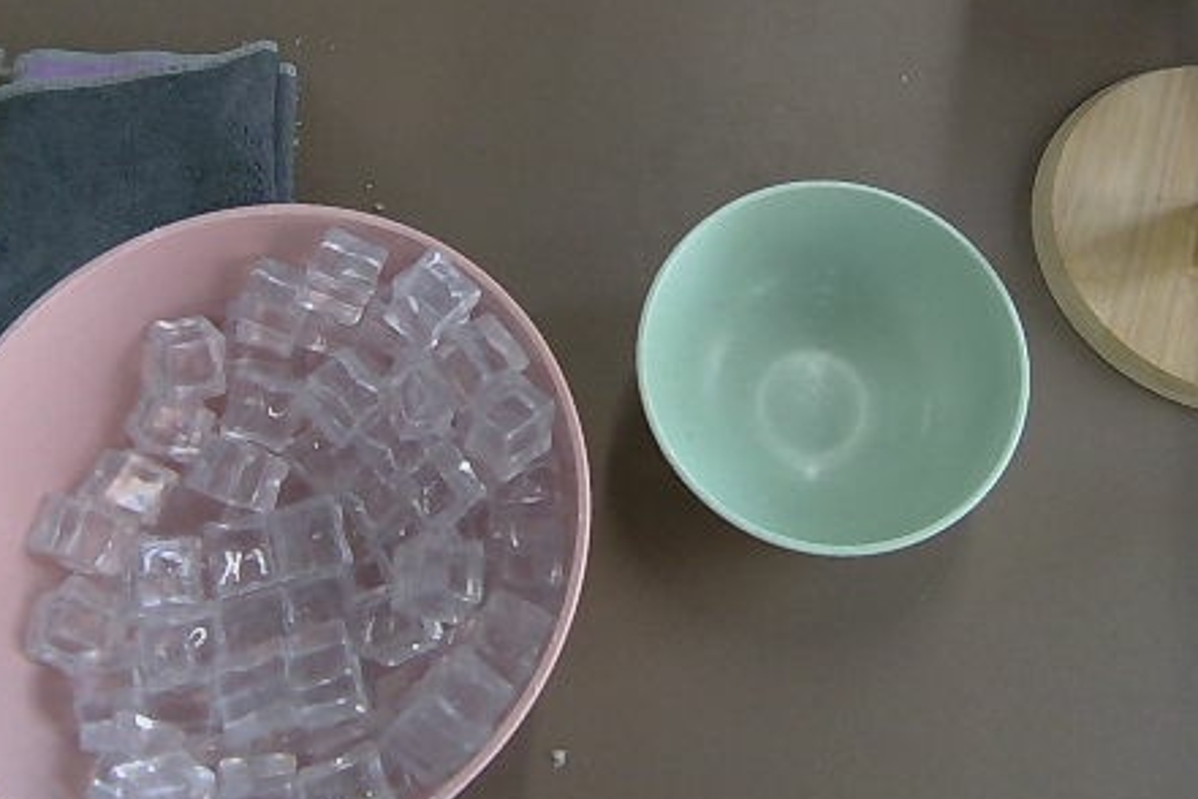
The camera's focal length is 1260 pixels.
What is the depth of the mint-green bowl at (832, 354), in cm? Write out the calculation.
Real size: about 13.4 cm
Opposite edges: (637, 368), (1028, 368)
Size in pixels = 1028 - 637 = 391 px
Depth = focal length * real size / size in pixels = 1260 * 13.4 / 391 = 43.2 cm
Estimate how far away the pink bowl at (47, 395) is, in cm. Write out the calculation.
Real size: about 19.7 cm
Opposite edges: (19, 320), (474, 775)
Size in pixels = sqrt((474 - 19)^2 + (775 - 320)^2) = 643 px
Depth = focal length * real size / size in pixels = 1260 * 19.7 / 643 = 38.6 cm
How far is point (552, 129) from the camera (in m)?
0.53
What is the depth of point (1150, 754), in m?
0.44
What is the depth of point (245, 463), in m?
0.42
